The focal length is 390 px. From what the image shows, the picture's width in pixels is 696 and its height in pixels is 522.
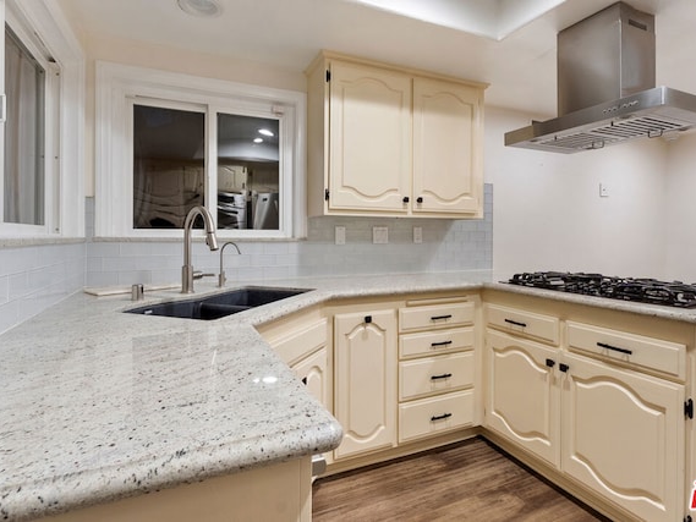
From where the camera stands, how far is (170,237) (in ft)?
6.76

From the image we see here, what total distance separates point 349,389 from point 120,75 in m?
1.89

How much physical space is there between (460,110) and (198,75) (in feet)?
4.87

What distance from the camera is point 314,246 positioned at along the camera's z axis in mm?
2345

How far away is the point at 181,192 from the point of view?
6.95 ft

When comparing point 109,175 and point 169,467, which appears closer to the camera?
point 169,467

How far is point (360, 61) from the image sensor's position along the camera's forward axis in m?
2.06

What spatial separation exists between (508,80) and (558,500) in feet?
7.29

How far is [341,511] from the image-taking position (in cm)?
162

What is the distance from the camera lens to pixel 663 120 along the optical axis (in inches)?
57.6

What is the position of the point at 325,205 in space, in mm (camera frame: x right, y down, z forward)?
(-114, -290, 2056)

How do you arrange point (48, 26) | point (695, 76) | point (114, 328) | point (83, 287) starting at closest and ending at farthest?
point (114, 328) < point (48, 26) < point (83, 287) < point (695, 76)

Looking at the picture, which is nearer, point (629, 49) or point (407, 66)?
point (629, 49)

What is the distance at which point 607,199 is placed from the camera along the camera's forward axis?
3141mm

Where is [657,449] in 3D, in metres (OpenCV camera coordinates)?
(1.08, 0.66, 1.33)

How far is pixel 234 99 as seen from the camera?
2.19 meters

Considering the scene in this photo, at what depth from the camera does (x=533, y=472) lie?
1.87m

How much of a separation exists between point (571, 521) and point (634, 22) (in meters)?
2.06

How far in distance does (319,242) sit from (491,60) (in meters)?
1.37

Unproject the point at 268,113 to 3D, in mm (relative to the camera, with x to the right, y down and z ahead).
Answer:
(-459, -858, 2271)

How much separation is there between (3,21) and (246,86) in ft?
3.75

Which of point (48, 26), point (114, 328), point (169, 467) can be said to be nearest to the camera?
point (169, 467)

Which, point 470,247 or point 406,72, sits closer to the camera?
point 406,72
